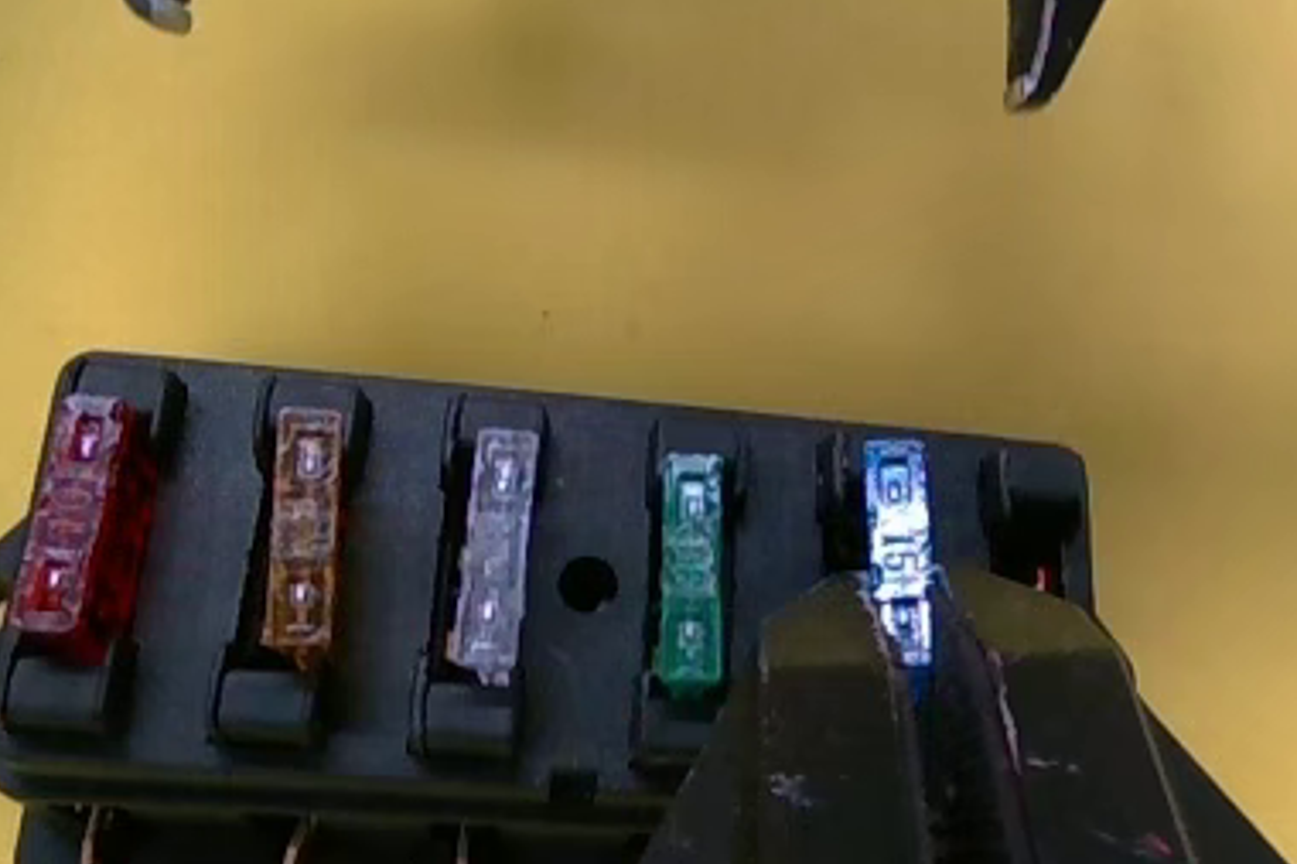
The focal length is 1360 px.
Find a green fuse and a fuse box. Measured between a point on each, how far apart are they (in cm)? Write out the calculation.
Green fuse: pixel (691, 568), depth ≈ 11.1 cm
Fuse box: pixel (394, 647), depth ≈ 10.7 cm
Gap across the image ≈ 2.4 cm
Depth gap = 11.1 − 10.7 = 0.4 cm
Distance = √(gap across the image² + depth gap²) = √(2.4² + 0.4²) = 2.4 cm
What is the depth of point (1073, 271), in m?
0.150
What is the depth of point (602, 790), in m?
0.107
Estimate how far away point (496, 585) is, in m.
0.107
